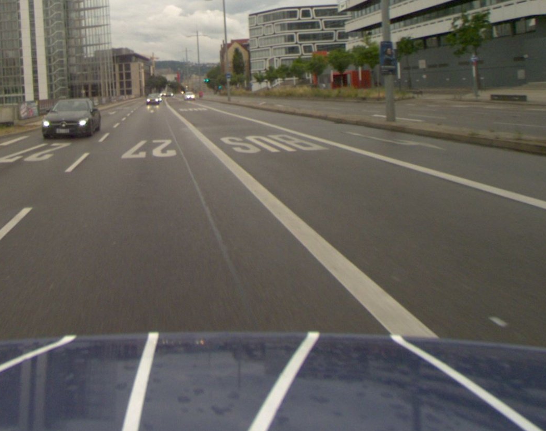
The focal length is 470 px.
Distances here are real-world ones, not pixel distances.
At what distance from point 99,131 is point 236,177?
37.6ft

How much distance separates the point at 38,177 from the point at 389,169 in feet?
22.9

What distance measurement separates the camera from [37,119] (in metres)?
24.1

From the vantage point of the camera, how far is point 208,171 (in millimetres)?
9934

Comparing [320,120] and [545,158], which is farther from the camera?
[320,120]

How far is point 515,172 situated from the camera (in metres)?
9.75

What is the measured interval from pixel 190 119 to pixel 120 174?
16.5 metres

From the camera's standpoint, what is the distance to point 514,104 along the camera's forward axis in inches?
1337

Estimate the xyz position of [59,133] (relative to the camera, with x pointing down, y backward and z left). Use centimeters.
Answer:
(-261, -1502, 736)

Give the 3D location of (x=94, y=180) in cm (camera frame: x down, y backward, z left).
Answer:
(-59, -871, 343)

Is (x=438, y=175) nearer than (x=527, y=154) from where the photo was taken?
Yes

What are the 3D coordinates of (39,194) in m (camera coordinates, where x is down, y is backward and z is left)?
(-0.26, -7.46, 3.93)

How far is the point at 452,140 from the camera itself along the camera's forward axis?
13.6 metres

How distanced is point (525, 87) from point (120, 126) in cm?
4587

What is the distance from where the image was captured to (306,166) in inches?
412

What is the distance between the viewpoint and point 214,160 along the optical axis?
11.1m

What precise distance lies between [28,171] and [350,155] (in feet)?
24.6

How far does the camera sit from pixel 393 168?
10.2m

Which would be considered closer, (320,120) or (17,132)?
(17,132)

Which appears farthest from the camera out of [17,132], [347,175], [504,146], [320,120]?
[320,120]

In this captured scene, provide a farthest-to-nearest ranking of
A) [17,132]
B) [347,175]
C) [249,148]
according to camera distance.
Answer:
1. [17,132]
2. [249,148]
3. [347,175]

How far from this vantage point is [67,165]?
33.9 feet

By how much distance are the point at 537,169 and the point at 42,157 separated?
10934mm
